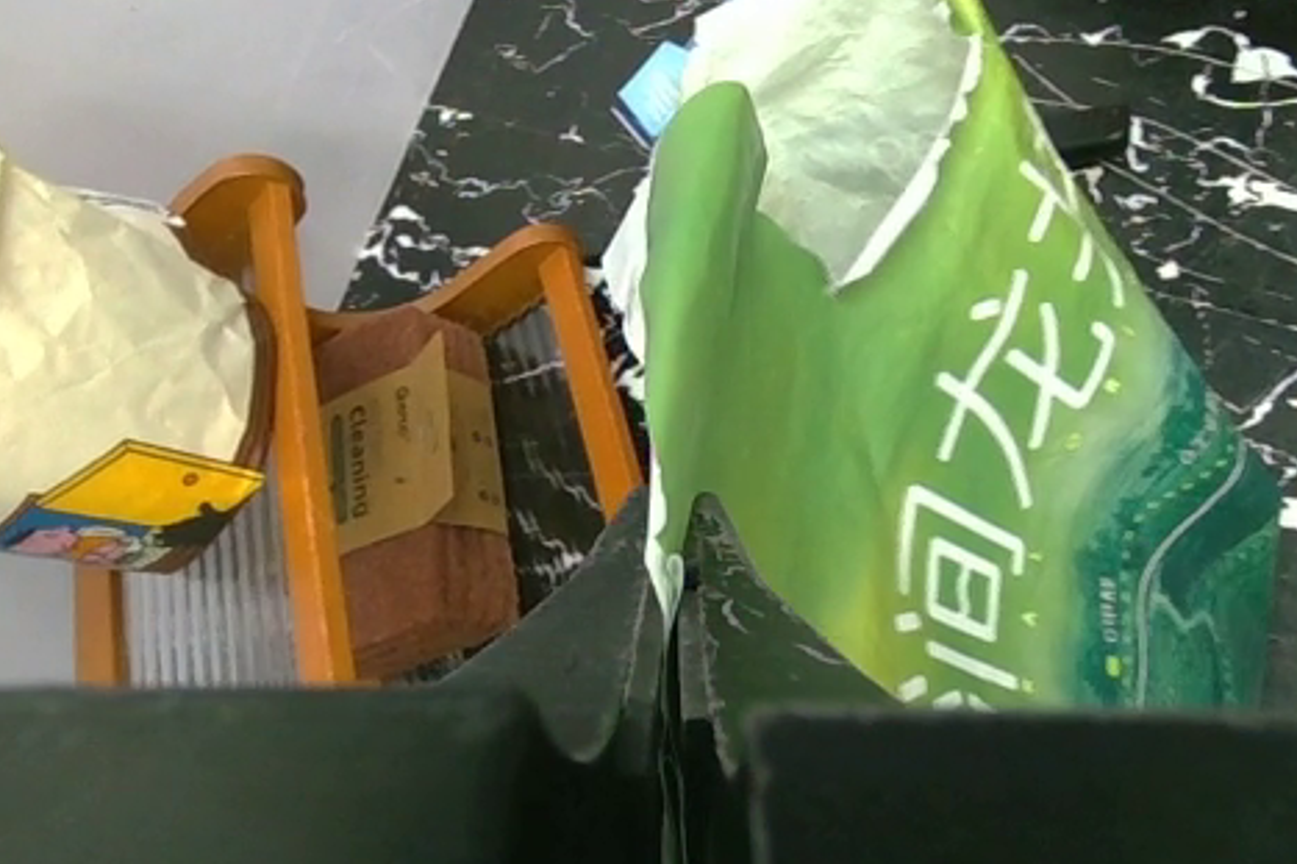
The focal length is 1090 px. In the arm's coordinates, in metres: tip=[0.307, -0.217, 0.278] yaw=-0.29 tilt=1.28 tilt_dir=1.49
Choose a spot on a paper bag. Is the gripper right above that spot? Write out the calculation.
Paper bag: at (51, 384)
Going straight down, the gripper lands at: (1128, 671)
Gap right in the image ≈ -0.244 m
Gap up in the image ≈ 0.072 m
Image right, in the arm's axes = (cos(yaw), sin(yaw)) = (cos(-0.29), sin(-0.29)) = (0.958, -0.286)
Image up, in the arm's axes = (-sin(yaw), cos(yaw)) = (0.286, 0.958)
Move = gap right × image right + gap up × image up = -0.244 × (0.958, -0.286) + 0.072 × (0.286, 0.958) = (-0.213, 0.139) m
Target = tip + move = (0.307, -0.217) + (-0.213, 0.139) = (0.094, -0.078) m
Distance to move = √((-0.213)² + 0.139²) = 0.254 m
Lined up (within 0.02 m)? 0.254 ≥ 0.02, so no
